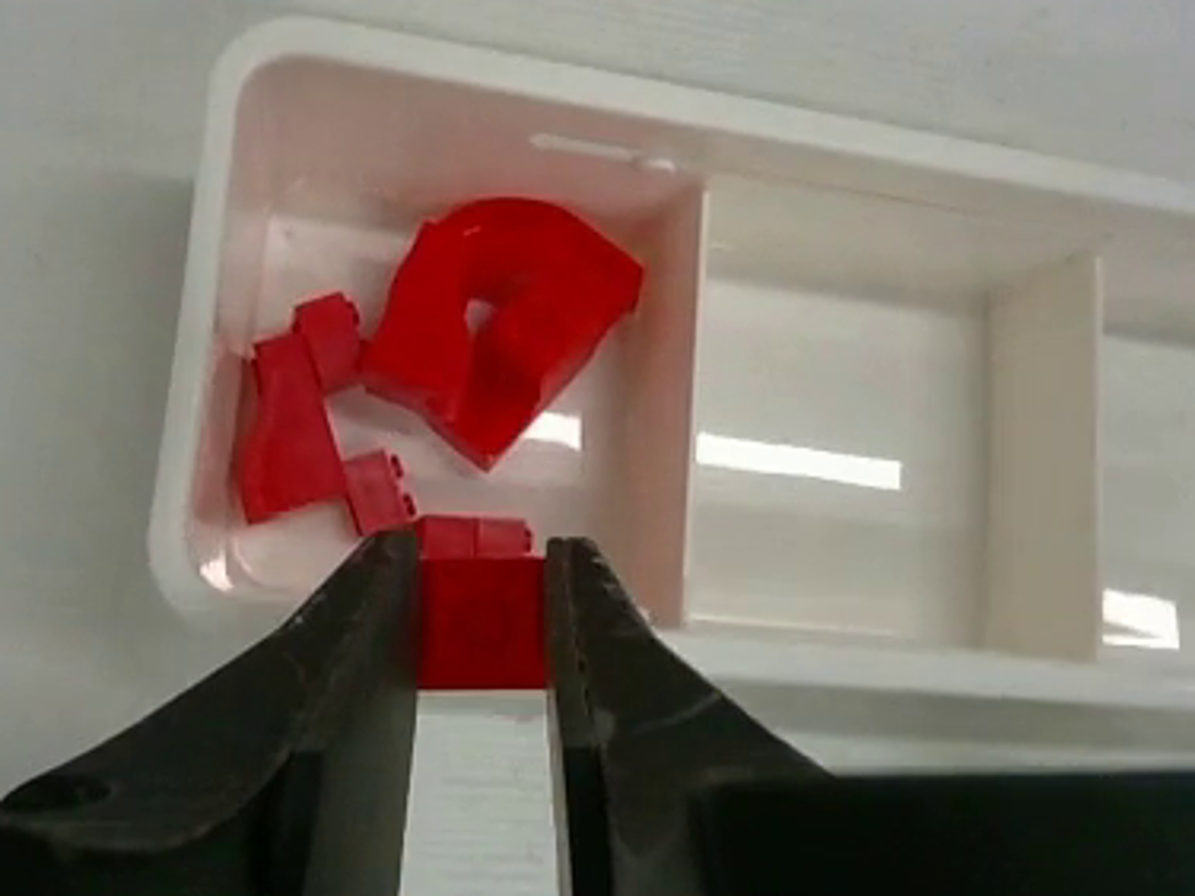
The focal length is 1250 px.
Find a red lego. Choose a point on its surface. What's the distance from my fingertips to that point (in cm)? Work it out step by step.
Where the fingertips would meet: at (501, 563), depth ≈ 14.9 cm
Red lego: at (525, 258), depth ≈ 24.0 cm
Forward = object depth − fingertip depth = 24.0 − 14.9 = 9.1 cm
Right of the fingertips ≈ 0.1 cm
Down from the fingertips ≈ -4.9 cm
Straight-line distance = √(forward² + right² + down²) = √(9.1² + 0.1² + (-4.9)²) = 10.3 cm
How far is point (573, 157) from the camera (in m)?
0.224
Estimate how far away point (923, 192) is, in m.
0.231
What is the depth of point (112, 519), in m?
0.237
